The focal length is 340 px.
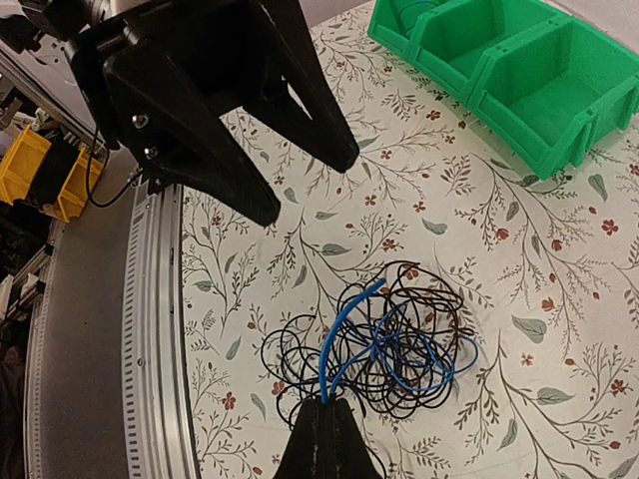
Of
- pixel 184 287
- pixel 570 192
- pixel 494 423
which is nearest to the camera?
pixel 494 423

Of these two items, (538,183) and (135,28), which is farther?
(538,183)

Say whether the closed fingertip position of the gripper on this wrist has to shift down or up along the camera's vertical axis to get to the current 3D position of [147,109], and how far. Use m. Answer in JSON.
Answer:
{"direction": "up", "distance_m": 0.094}

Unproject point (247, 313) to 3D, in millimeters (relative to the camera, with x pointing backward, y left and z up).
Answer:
(-360, 81, -84)

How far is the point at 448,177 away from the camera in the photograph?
33.2cm

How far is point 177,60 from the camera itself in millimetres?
116

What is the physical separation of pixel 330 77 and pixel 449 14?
0.212 meters

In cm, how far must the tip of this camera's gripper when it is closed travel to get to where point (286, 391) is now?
23.1

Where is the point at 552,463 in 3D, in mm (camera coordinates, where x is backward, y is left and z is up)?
(-179, -178, -174)

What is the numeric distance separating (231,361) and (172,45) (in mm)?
314

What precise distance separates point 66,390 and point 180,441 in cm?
31.7

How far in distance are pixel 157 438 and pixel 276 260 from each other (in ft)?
0.880

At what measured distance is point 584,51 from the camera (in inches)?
10.51

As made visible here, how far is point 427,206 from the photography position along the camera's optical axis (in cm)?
32.8

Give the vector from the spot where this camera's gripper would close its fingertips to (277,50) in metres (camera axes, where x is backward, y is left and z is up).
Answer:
(-0.027, 0.019, 0.126)

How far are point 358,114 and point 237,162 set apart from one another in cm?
36.1

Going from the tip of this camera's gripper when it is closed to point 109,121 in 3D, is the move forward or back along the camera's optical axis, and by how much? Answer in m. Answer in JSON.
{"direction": "forward", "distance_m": 0.031}

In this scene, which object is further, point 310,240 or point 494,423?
point 310,240

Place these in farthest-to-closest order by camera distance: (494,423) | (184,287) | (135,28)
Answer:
(184,287) → (494,423) → (135,28)

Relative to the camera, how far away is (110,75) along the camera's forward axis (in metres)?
0.089

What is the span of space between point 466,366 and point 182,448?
0.315 m

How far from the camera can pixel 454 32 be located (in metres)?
0.367

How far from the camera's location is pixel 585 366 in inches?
7.92

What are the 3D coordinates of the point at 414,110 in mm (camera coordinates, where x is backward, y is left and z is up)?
(-392, -117, 158)

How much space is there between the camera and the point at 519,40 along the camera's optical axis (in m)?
0.272

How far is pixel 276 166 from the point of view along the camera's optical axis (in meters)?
0.449

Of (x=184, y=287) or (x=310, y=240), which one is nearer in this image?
(x=310, y=240)
